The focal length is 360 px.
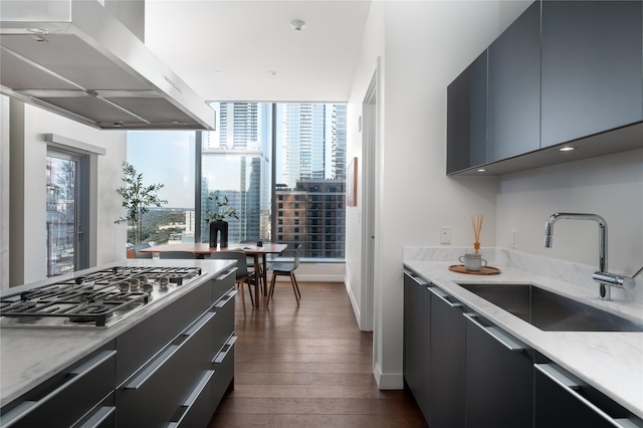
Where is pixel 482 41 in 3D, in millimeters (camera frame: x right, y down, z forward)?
(1065, -1138, 2383)

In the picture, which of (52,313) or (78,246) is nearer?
(52,313)

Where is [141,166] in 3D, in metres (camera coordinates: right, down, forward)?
(-3.02, -0.80, 6.04)

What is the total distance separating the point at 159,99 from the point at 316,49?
8.48 feet

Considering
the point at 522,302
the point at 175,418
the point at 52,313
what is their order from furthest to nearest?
the point at 522,302 → the point at 175,418 → the point at 52,313

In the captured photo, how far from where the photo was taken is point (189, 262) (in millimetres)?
2352

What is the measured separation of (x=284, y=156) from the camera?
20.7 ft

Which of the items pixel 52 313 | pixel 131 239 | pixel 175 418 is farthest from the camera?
pixel 131 239

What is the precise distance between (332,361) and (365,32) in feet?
9.70

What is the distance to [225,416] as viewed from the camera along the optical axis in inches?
81.7

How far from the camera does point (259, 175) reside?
6.27 metres

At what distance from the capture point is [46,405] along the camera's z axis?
789 millimetres

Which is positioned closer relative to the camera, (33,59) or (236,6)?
(33,59)

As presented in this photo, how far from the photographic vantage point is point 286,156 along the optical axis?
20.7 ft

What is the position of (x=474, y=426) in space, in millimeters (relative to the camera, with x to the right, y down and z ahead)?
(560, 776, 1318)

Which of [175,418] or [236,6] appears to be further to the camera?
[236,6]

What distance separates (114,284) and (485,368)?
1.55 m

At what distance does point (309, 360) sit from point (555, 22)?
2597 mm

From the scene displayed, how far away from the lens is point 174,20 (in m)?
3.32

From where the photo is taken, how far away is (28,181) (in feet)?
11.7

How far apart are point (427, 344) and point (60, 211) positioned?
4.40 m

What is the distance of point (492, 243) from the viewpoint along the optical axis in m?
2.38

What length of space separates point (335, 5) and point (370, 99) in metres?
0.85
